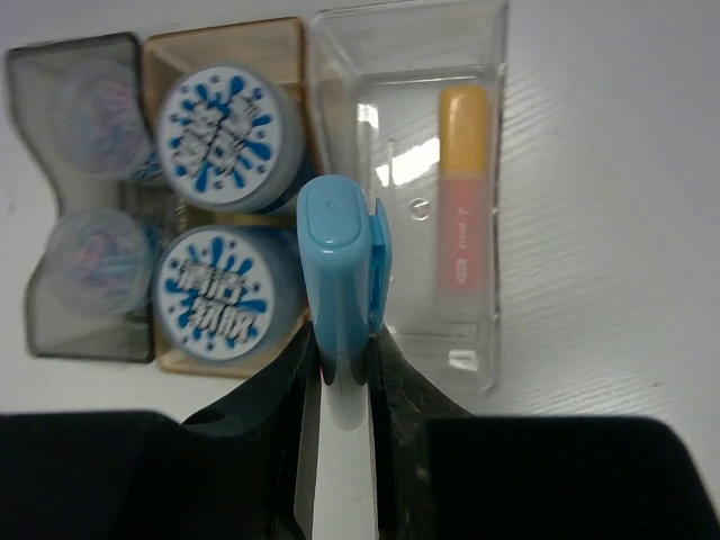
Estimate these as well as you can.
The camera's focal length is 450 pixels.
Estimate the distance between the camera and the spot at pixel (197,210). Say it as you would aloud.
Two hundred twenty-five millimetres.

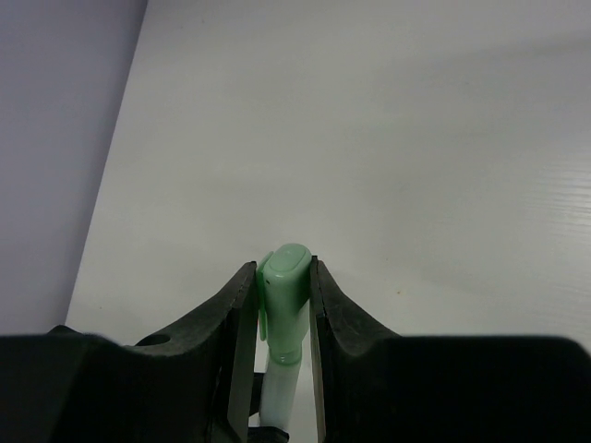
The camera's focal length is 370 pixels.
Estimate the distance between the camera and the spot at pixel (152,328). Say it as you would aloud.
Four hundred forty-three millimetres.

